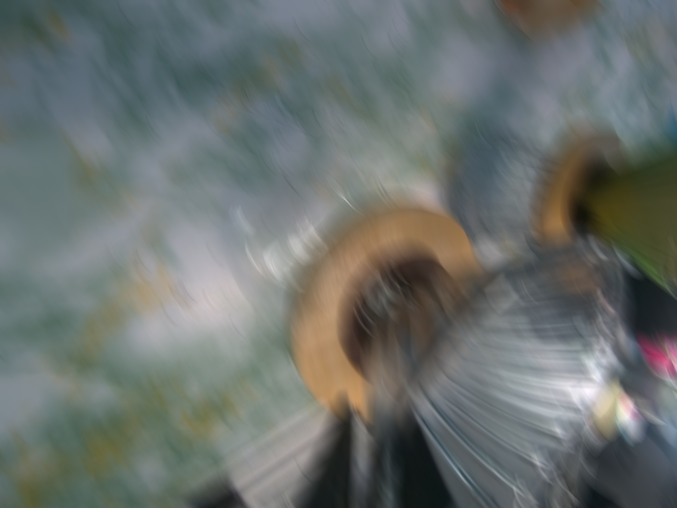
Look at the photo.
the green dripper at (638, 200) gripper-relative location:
16cm right / 2cm up / 11cm forward.
